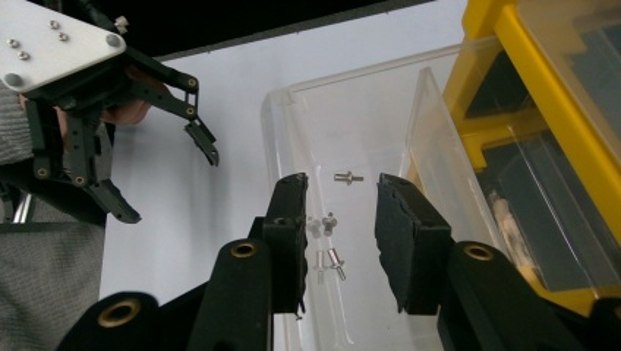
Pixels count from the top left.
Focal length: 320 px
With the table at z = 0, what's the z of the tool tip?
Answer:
The drop is 0.212 m.
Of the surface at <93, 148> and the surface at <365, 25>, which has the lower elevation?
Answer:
The surface at <365, 25> is lower.
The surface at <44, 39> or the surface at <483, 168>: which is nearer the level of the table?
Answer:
The surface at <483, 168> is lower.
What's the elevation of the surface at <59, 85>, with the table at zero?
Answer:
It's 0.175 m up.
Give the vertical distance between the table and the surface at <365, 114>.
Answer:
Its height is 0.167 m.
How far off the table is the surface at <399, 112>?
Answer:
Its height is 0.163 m.
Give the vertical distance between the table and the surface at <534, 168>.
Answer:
Its height is 0.120 m.
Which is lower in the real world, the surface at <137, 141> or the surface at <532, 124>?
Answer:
It's the surface at <137, 141>.
